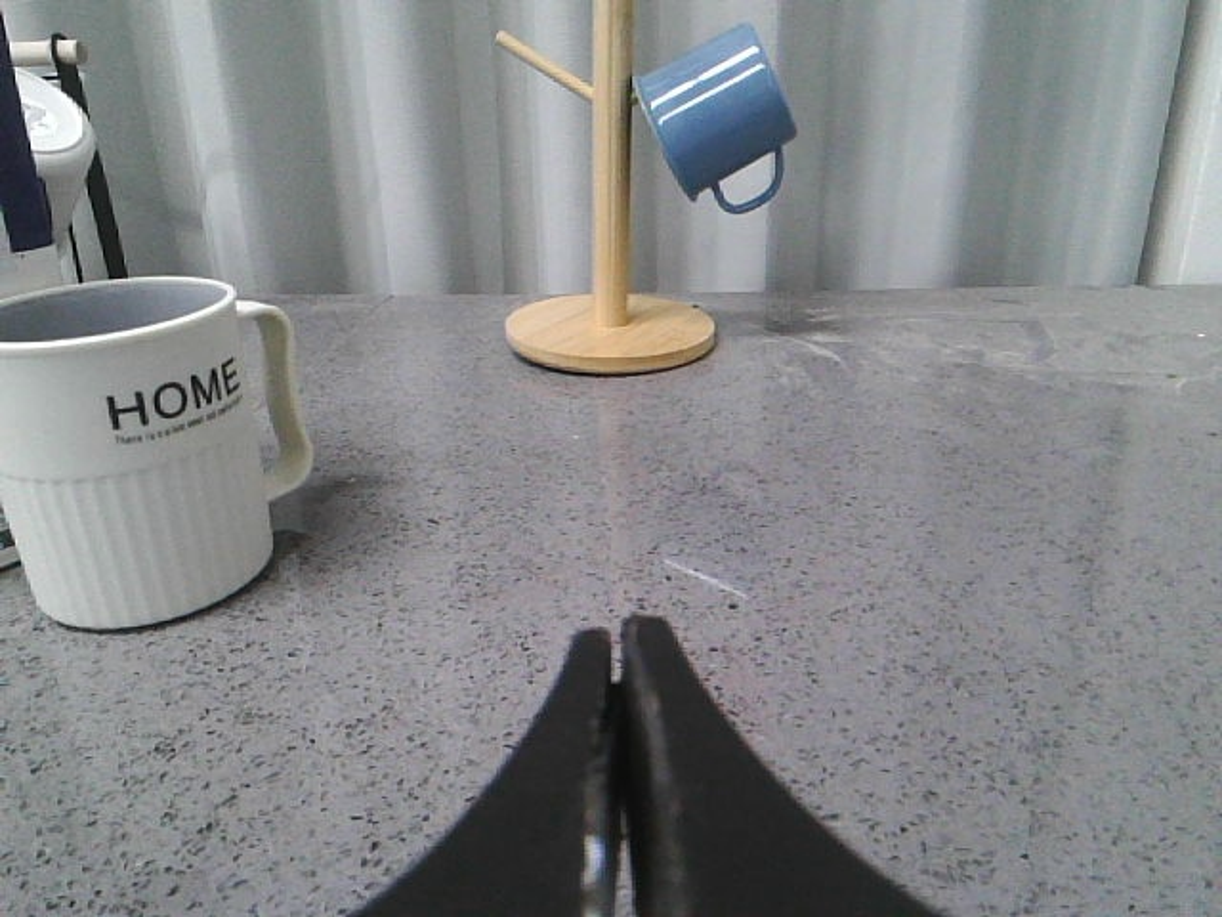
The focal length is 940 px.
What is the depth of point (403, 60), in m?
0.652
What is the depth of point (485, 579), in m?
0.324
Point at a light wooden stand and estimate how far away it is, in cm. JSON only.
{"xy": [604, 333], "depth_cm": 55.1}
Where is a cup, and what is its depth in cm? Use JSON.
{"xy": [138, 488], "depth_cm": 28.4}
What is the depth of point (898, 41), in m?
0.649
